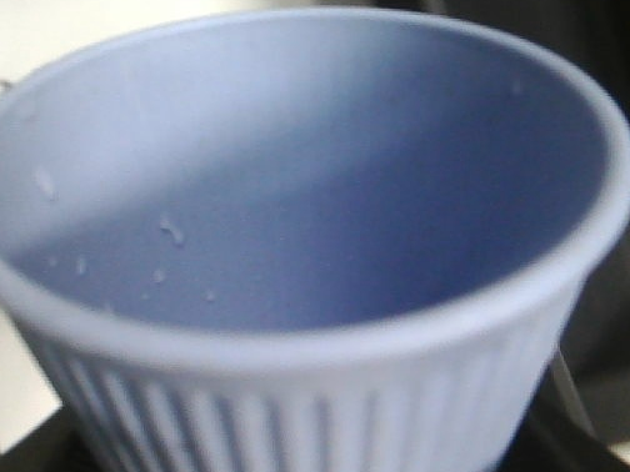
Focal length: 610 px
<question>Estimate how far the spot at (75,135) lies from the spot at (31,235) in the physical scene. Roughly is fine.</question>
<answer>I'd say 2 centimeters.</answer>
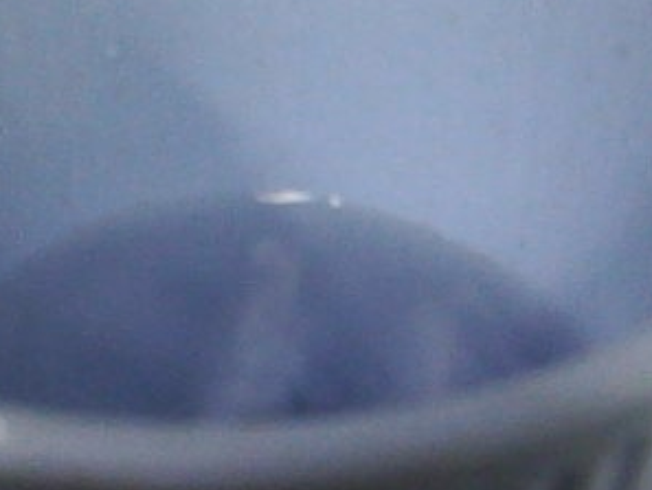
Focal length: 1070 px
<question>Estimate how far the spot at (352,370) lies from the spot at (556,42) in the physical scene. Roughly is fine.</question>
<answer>I'd say 5 centimeters.</answer>
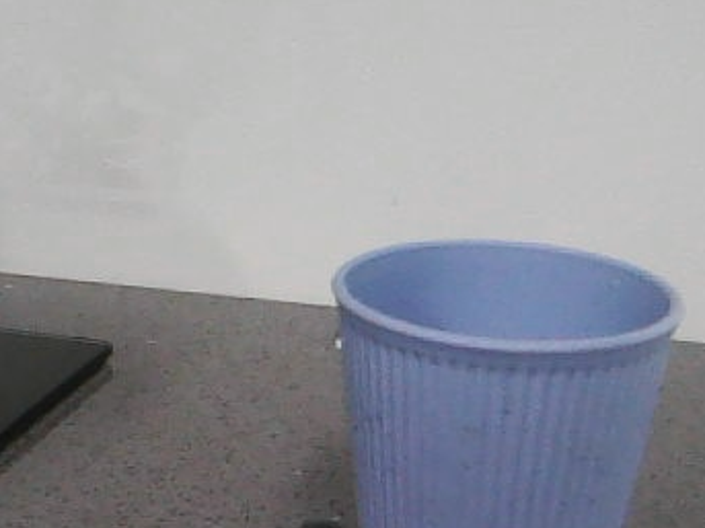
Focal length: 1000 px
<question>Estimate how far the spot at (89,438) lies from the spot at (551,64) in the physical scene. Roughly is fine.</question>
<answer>I'd say 28 centimeters.</answer>
